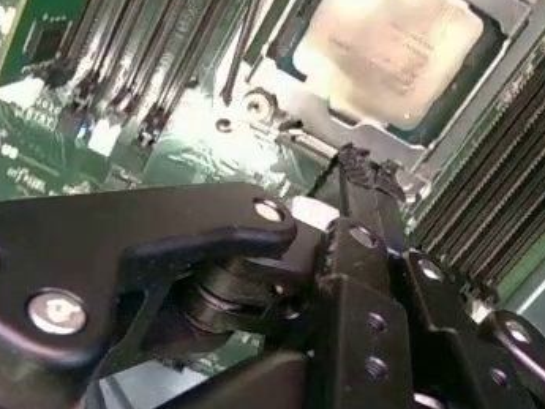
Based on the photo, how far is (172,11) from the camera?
0.180 meters

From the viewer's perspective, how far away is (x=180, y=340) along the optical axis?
0.106 m

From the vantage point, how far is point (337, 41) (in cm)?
17.5

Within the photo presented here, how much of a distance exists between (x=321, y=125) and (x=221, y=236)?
9.5cm

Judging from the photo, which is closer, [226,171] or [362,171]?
[362,171]

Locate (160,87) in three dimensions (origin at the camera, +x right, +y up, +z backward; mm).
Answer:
(-33, 35, -190)

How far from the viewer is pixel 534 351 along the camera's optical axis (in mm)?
111

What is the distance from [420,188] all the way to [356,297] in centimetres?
11.3

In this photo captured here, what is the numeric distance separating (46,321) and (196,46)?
0.428 ft

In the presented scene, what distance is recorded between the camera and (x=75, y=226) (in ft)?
0.279

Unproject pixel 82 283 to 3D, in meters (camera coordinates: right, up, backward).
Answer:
(-0.023, -0.009, -0.076)

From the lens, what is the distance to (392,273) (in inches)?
5.02

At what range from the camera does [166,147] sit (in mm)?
201

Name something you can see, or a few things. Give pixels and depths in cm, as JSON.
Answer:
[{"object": "cpu cover", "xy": [504, 30], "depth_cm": 17.3}]

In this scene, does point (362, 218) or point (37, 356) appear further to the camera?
point (362, 218)

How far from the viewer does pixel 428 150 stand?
0.633ft

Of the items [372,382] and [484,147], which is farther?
[484,147]

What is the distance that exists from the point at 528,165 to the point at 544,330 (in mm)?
55
